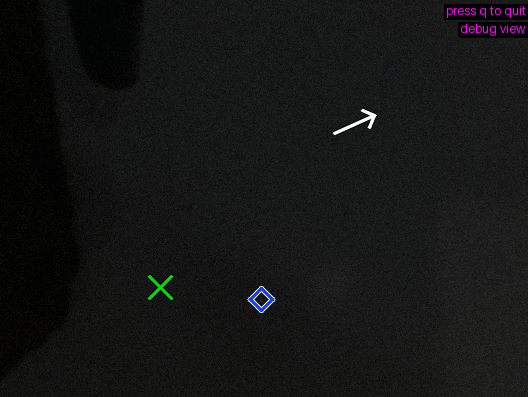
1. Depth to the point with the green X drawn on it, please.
17.1 centimetres.
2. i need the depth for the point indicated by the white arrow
16.9 centimetres.
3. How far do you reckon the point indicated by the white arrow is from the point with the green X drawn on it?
6.0 centimetres.
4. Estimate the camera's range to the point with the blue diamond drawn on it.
16.6 centimetres.
